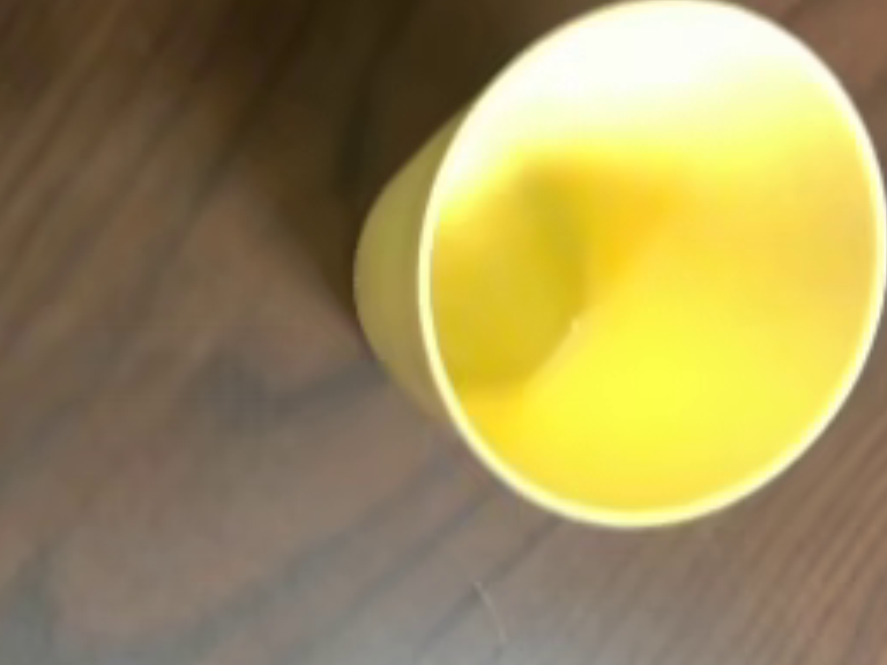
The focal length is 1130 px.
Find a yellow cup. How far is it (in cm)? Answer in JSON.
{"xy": [621, 254], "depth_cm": 23.8}
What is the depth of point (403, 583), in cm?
25.6
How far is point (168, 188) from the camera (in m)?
0.234
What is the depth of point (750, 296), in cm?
19.9
